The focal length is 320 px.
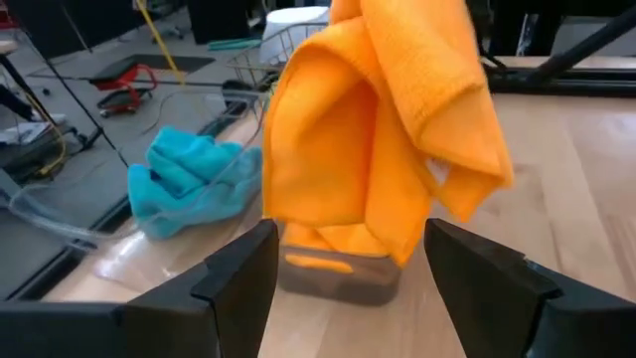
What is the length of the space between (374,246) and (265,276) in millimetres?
194

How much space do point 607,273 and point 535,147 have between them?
0.20 metres

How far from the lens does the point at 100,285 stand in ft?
1.13

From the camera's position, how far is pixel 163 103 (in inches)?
119.11

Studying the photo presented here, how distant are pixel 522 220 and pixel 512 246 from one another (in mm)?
41

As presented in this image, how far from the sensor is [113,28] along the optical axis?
14.737 ft

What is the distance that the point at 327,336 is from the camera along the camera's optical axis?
27.5cm

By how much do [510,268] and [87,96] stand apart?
410.1 centimetres

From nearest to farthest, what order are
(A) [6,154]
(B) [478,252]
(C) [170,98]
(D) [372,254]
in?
1. (B) [478,252]
2. (D) [372,254]
3. (A) [6,154]
4. (C) [170,98]

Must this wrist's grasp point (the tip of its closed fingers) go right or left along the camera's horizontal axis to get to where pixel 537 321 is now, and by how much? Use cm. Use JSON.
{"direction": "right", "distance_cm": 2.9}

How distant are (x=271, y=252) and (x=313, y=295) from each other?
22.4 cm

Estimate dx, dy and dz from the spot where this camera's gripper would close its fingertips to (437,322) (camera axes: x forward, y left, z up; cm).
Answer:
(16.3, -8.9, -10.0)

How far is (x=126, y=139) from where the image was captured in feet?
8.45

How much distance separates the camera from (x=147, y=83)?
326.6 centimetres

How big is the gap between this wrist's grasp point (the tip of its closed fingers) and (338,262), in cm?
15.0

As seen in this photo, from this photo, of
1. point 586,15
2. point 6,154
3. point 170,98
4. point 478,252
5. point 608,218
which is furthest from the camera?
point 170,98

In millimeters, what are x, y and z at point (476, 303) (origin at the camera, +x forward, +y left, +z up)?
(77, -37, -29)

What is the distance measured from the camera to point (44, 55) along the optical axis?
383.8 cm

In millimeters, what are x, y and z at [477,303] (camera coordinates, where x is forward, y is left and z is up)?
(76, -37, -29)

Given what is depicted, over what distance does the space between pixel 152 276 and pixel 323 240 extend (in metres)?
0.20

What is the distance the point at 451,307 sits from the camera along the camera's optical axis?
89 mm

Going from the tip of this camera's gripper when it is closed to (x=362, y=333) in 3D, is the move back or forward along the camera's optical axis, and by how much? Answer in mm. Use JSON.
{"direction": "forward", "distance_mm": 164}

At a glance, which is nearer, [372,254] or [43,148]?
[372,254]

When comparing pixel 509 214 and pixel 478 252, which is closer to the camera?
pixel 478 252

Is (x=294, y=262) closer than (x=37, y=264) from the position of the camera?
Yes

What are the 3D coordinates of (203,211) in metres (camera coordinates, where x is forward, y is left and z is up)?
(0.355, 0.130, -0.031)

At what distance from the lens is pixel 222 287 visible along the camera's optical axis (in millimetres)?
63
